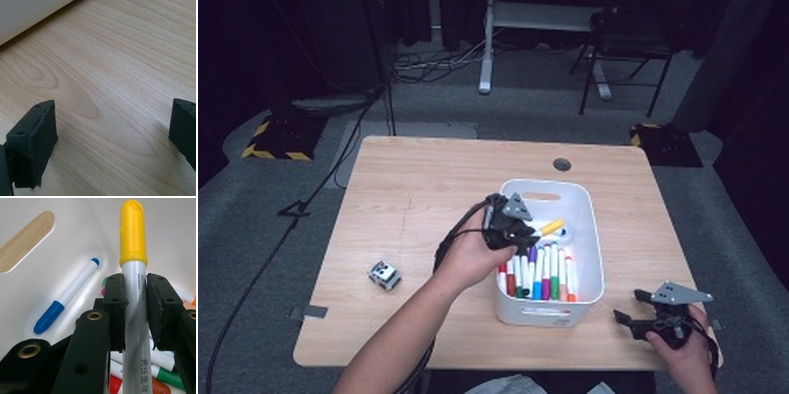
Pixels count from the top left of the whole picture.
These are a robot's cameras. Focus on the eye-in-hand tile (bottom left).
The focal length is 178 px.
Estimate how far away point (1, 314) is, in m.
0.172
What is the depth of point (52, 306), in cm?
22.7
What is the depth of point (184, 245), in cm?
18.8
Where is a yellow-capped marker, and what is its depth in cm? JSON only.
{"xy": [133, 271], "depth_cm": 11.1}
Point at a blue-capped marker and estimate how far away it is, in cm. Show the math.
Pixel: (64, 296)
Opposite edges: (36, 333), (96, 259)
Apparent size = sqrt((96 - 36)^2 + (333 - 259)^2) = 95 px
Real size ≈ 13.0 cm
Depth = focal length * real size / apparent size = 178 * 13.0 / 95 = 24.4 cm
